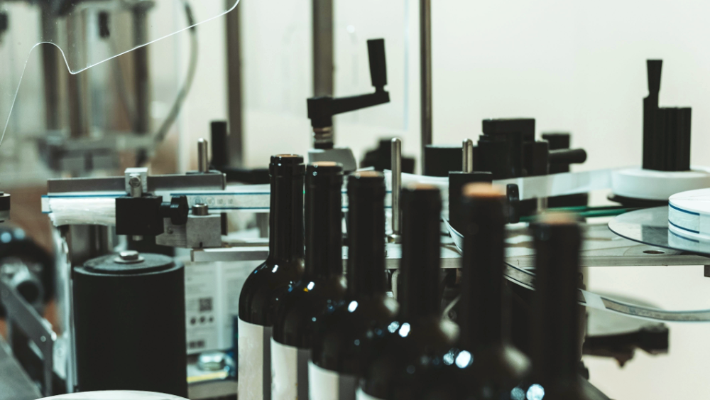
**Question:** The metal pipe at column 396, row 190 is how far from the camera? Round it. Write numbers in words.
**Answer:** thirty-eight inches

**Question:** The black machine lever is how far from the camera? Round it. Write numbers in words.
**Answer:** forty-four inches

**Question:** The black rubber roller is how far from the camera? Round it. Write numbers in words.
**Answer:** forty inches

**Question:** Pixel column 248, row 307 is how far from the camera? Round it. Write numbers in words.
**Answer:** twenty-nine inches

